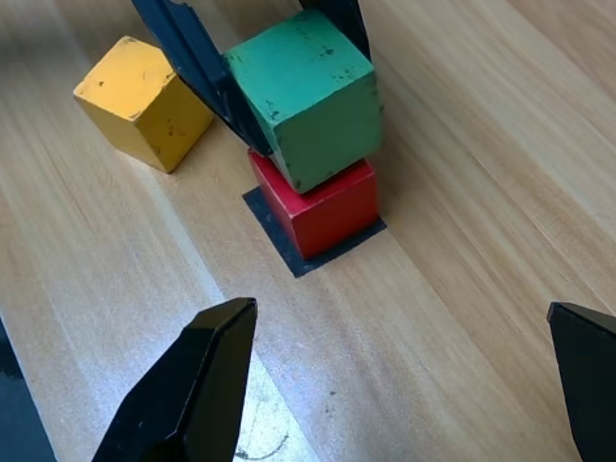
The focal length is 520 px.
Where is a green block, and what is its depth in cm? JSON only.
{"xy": [306, 80], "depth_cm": 17.3}
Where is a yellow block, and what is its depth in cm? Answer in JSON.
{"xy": [135, 97], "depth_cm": 23.2}
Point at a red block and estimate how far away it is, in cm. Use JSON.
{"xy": [321, 217], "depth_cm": 21.7}
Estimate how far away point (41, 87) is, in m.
0.288
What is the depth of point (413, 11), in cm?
29.7
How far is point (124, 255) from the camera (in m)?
0.244
